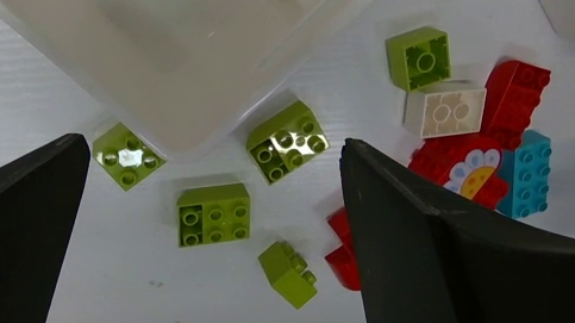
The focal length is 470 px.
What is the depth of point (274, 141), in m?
0.289
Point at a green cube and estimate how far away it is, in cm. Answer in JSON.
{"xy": [419, 53], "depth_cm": 29.4}
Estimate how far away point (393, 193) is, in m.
0.100
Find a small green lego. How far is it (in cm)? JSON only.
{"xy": [283, 267], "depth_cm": 31.5}
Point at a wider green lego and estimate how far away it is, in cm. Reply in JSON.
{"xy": [289, 138], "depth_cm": 29.0}
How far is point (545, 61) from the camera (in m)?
0.343
